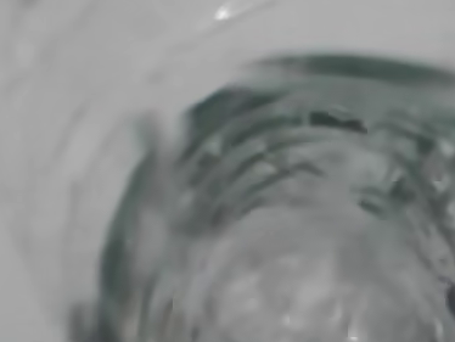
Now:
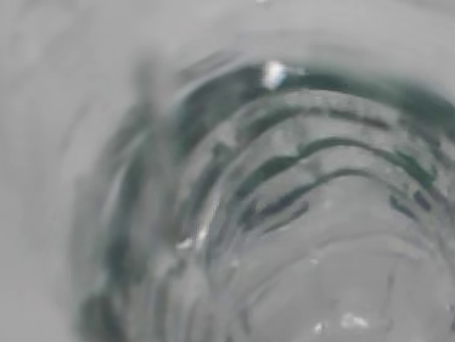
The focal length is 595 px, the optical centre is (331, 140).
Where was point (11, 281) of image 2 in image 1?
out of view
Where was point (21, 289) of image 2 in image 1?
out of view
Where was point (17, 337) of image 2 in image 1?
out of view
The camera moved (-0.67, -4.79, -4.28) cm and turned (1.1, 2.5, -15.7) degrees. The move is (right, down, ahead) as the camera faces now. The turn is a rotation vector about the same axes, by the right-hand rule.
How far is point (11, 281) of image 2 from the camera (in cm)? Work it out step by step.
Same point in image 1: out of view, so can't triangulate
Depth ~ 21.8 cm
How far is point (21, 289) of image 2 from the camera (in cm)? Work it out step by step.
Same point in image 1: out of view, so can't triangulate
Depth ~ 21.6 cm
